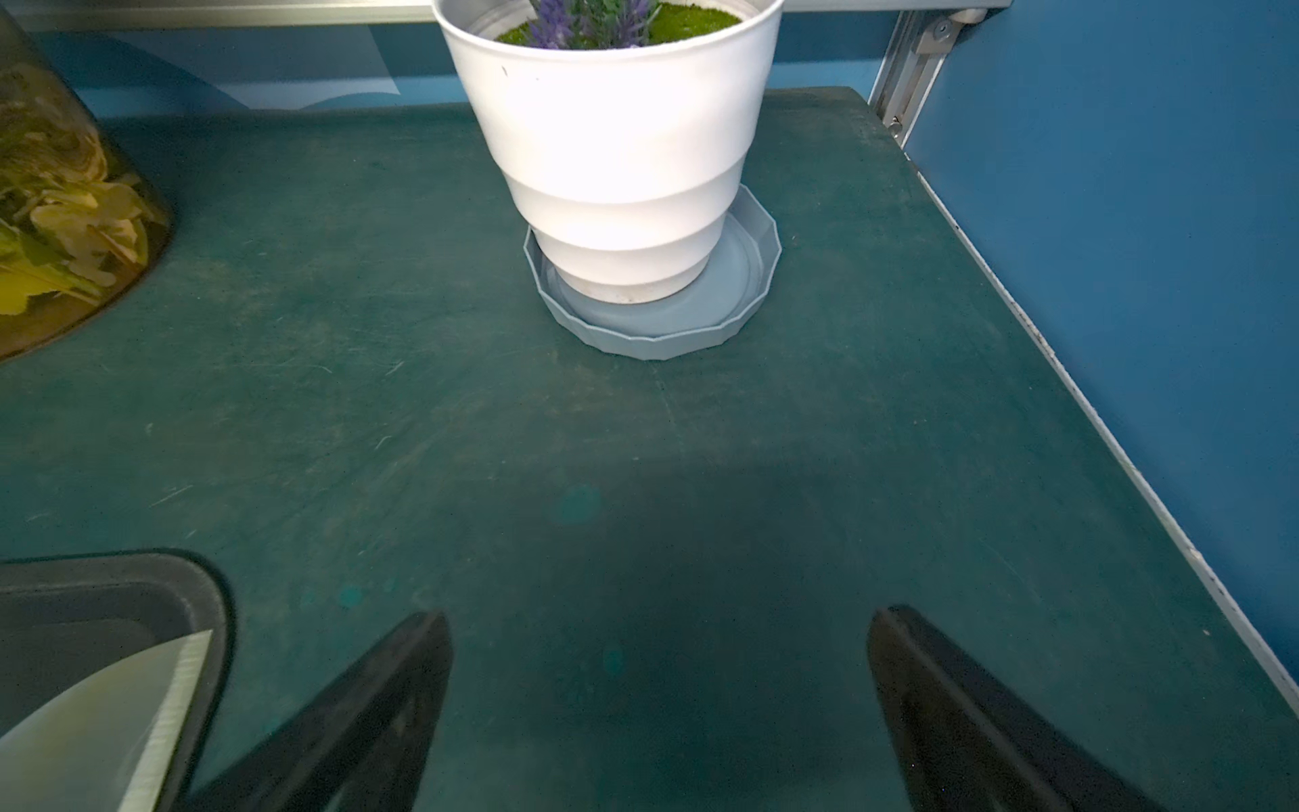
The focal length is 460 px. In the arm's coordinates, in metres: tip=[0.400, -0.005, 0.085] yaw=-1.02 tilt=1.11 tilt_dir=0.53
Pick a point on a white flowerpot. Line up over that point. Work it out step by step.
White flowerpot: pixel (620, 133)
Spot straight below the gripper: (642, 695)
Gap right in the picture: about -0.012 m
Gap up in the picture: about 0.137 m
Picture right, in the arm's axes = (cos(yaw), sin(yaw)) = (cos(-1.02), sin(-1.02)) = (0.523, -0.852)
Picture up, in the arm's axes = (-sin(yaw), cos(yaw)) = (0.852, 0.523)
Move = gap right * picture right + gap up * picture up = -0.012 * (0.523, -0.852) + 0.137 * (0.852, 0.523) = (0.110, 0.082) m
Goal = tip + move = (0.400, -0.005) + (0.110, 0.082) = (0.510, 0.077) m
Distance to move = sqrt(0.110^2 + 0.082^2) = 0.137 m
Already lined up (within 0.02 m)? 0.137 >= 0.02, so no
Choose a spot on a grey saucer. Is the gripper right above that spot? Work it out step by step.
Grey saucer: pixel (656, 331)
Spot straight below the gripper: (642, 695)
Gap right in the picture: about 0.005 m
Gap up in the picture: about 0.146 m
Picture right, in the arm's axes = (cos(yaw), sin(yaw)) = (cos(-1.02), sin(-1.02)) = (0.523, -0.852)
Picture up, in the arm's axes = (-sin(yaw), cos(yaw)) = (0.852, 0.523)
Move = gap right * picture right + gap up * picture up = 0.005 * (0.523, -0.852) + 0.146 * (0.852, 0.523) = (0.127, 0.072) m
Goal = tip + move = (0.400, -0.005) + (0.127, 0.072) = (0.527, 0.067) m
Distance to move = sqrt(0.127^2 + 0.072^2) = 0.146 m
Lined up (within 0.02 m)? 0.146 >= 0.02, so no
